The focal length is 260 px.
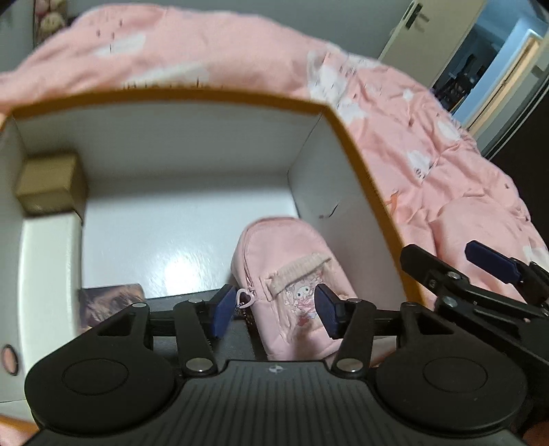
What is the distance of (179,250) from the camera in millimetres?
223

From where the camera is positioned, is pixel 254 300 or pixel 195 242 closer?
pixel 254 300

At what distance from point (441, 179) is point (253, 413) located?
0.50 m

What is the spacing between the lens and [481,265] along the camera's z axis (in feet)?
0.51

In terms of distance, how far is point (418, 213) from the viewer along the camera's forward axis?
28.4 centimetres

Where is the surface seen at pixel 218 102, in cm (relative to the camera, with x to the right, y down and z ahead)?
(-4.7, -10.6, 19.1)

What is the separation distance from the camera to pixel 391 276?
0.18 m

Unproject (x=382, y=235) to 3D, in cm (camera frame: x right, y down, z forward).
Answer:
(8.2, 0.5, 18.4)

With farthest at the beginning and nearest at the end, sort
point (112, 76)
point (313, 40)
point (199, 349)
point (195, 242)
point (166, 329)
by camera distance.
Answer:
1. point (313, 40)
2. point (112, 76)
3. point (195, 242)
4. point (166, 329)
5. point (199, 349)

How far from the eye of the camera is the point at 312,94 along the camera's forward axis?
0.41m

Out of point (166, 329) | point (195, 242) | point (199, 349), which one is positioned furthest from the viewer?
point (195, 242)

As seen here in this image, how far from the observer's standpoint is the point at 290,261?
7.69 inches

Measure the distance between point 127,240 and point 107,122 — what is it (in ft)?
0.35

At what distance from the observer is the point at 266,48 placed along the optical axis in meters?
0.34

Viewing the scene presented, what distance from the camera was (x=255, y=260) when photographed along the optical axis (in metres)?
0.19

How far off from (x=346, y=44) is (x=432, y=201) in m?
1.80

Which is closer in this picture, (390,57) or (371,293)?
(371,293)

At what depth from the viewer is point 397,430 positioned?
0.04 m

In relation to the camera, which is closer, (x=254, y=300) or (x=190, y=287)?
(x=254, y=300)

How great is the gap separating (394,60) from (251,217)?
81.64 inches

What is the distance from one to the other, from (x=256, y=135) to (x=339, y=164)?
0.276 ft

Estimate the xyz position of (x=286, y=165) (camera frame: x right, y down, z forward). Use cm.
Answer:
(1.3, -7.4, 29.0)
